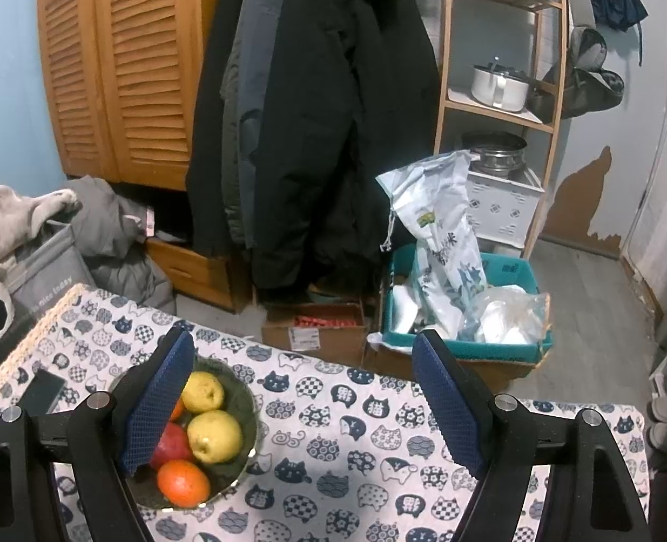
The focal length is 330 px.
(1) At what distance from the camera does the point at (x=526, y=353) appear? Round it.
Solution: ~56 centimetres.
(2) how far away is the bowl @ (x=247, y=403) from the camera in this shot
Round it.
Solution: ~40 centimetres.
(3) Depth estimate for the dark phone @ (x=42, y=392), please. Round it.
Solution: ~38 centimetres.
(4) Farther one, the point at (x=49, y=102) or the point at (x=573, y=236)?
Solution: The point at (x=573, y=236).
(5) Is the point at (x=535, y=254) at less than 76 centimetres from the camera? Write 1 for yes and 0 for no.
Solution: 0
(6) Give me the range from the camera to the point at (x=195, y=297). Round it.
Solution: ~106 centimetres.
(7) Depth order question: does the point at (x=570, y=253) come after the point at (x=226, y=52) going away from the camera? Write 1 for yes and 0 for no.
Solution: 1
